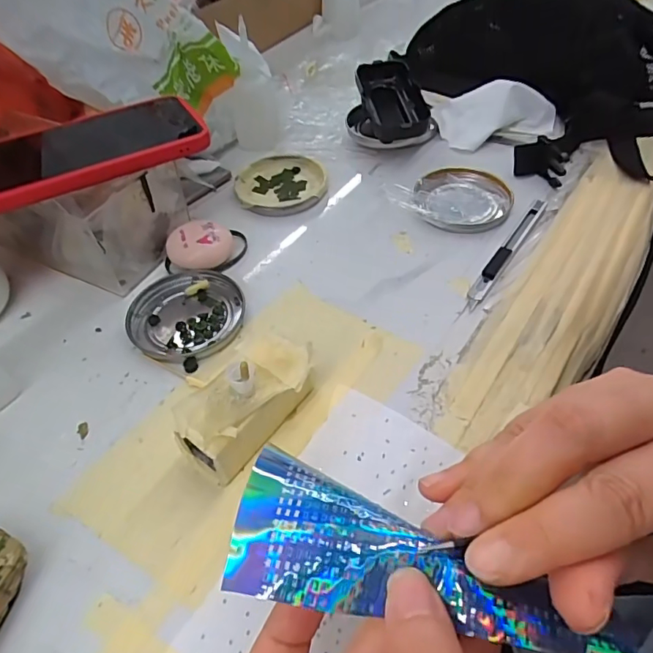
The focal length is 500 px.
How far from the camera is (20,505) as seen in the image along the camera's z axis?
0.263m

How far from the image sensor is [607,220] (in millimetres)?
388

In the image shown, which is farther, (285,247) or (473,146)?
(473,146)

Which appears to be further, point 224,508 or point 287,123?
point 287,123

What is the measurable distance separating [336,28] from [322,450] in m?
0.661

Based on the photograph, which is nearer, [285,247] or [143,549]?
[143,549]

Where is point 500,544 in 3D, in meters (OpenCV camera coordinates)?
(0.049, 0.061, 0.141)

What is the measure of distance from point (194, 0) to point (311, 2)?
23.5cm

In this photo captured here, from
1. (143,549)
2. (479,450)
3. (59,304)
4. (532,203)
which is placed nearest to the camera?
(479,450)

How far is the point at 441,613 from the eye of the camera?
14.1 cm

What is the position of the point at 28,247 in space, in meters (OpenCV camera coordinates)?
(-0.236, -0.062, 0.397)

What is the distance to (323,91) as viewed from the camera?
0.571 meters

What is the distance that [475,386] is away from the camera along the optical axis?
0.300 metres

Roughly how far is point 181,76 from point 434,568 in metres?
0.433

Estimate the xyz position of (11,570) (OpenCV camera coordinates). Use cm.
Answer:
(-14.3, 11.1, 22.7)

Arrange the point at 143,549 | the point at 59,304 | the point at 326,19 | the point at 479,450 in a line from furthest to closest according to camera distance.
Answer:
1. the point at 326,19
2. the point at 59,304
3. the point at 143,549
4. the point at 479,450

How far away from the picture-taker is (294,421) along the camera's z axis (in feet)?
0.956

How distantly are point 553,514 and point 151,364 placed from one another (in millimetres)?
257

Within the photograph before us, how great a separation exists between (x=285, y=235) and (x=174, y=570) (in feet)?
0.827

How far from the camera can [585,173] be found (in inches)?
17.22

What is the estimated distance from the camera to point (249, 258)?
38.5 cm

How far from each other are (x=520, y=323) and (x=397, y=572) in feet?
0.718

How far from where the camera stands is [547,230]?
386mm
